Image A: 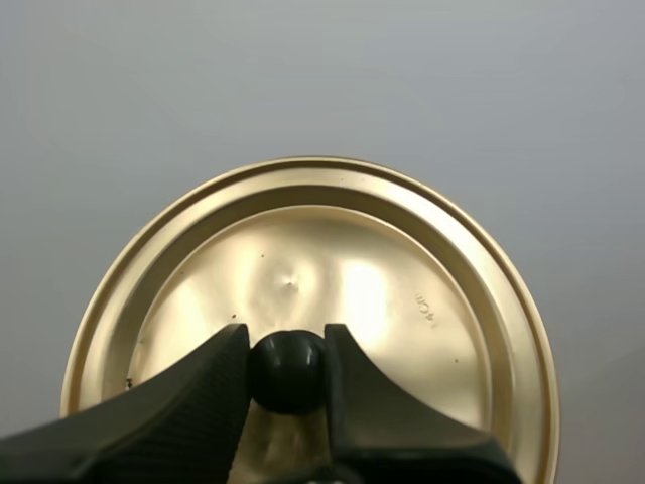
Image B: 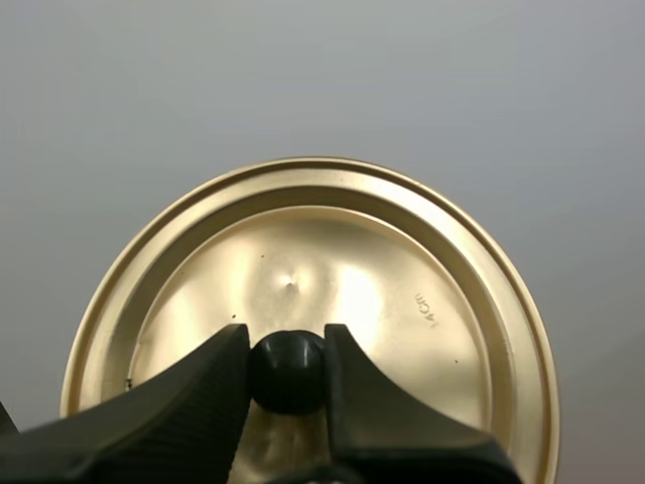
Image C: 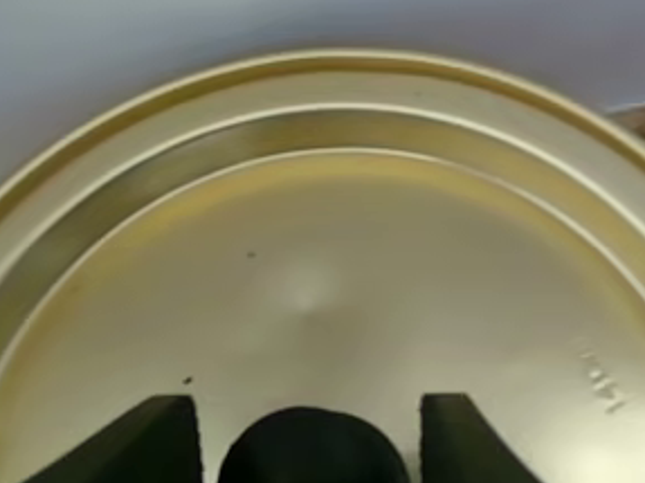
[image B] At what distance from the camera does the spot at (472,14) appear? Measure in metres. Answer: roughly 0.390m
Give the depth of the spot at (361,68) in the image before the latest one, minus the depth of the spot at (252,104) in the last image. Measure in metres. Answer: 0.225m
